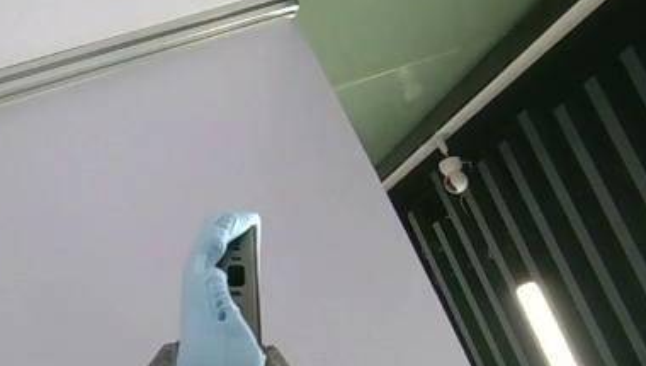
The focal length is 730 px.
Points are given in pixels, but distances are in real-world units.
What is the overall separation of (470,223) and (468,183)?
0.554 ft

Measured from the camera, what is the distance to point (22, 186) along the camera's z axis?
2.848 feet

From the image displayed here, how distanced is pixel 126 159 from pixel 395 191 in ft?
7.27

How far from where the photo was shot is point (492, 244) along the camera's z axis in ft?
9.12

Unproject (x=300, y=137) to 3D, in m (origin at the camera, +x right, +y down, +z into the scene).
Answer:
(-0.034, -0.059, 0.989)

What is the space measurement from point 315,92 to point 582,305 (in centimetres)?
174.4

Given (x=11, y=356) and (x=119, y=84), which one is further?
(x=119, y=84)

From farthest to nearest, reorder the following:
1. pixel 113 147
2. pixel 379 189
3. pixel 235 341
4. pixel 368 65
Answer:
pixel 368 65, pixel 379 189, pixel 113 147, pixel 235 341

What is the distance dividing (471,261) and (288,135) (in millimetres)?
2041

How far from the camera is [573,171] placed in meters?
2.38

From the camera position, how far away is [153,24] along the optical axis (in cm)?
97.2

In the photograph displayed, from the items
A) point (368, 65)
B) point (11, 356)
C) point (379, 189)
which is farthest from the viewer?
point (368, 65)

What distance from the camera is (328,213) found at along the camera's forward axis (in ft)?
3.14

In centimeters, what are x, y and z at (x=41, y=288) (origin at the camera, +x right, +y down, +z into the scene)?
(-33.6, 12.5, 83.2)

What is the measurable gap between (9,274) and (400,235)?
0.50 metres

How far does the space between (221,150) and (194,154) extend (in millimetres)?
36

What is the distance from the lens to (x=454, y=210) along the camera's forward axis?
2894mm

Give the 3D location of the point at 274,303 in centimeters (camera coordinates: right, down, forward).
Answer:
(-6.2, 15.0, 89.9)

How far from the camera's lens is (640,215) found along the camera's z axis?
2.21 meters

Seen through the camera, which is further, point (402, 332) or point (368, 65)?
point (368, 65)

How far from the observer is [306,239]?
36.93 inches

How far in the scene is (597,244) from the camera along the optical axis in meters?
2.33
